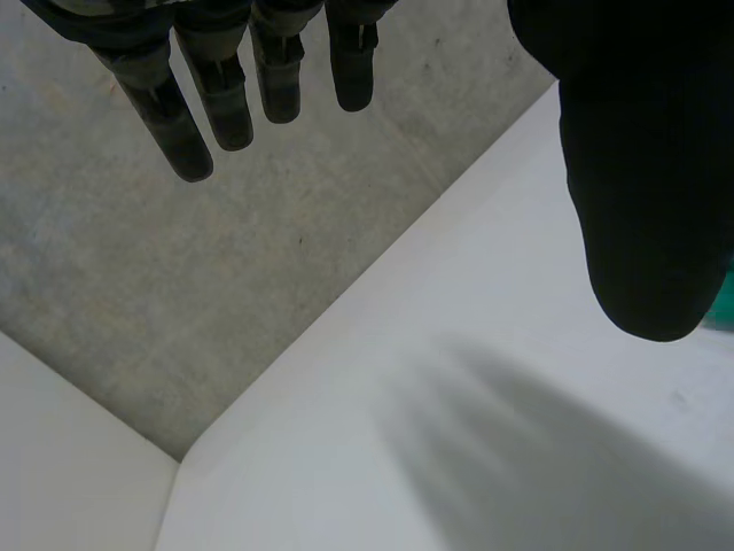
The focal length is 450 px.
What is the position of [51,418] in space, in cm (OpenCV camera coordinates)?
(-37.2, 16.3, 52.4)

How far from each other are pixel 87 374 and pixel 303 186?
398mm

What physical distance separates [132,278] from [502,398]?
0.538m

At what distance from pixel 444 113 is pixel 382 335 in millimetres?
392

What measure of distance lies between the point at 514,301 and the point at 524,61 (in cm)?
52.6

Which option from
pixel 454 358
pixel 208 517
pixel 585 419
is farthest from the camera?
pixel 208 517

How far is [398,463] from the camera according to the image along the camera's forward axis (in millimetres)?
287

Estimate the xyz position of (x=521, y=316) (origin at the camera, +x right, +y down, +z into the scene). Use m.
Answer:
(0.105, 0.025, 0.309)

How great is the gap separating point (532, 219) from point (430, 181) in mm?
303

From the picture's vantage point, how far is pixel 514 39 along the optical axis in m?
0.683

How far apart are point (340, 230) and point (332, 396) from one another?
298mm

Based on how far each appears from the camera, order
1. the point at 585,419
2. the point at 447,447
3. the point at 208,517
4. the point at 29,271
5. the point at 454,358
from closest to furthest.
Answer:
the point at 585,419 → the point at 447,447 → the point at 454,358 → the point at 208,517 → the point at 29,271

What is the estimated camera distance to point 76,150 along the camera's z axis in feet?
1.879

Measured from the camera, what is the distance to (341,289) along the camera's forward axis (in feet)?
2.235

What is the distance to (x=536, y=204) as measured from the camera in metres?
0.422

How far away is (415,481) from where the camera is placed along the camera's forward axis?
263 millimetres

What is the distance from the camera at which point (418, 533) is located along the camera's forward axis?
0.768 ft

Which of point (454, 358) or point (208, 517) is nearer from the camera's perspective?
point (454, 358)

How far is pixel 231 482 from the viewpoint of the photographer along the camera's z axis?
18.00 inches

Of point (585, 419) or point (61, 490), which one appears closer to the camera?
point (585, 419)

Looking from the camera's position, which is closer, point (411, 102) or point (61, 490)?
point (61, 490)

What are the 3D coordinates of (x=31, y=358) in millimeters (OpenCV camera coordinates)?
(-435, 103, 577)

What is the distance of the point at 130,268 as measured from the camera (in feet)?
2.001
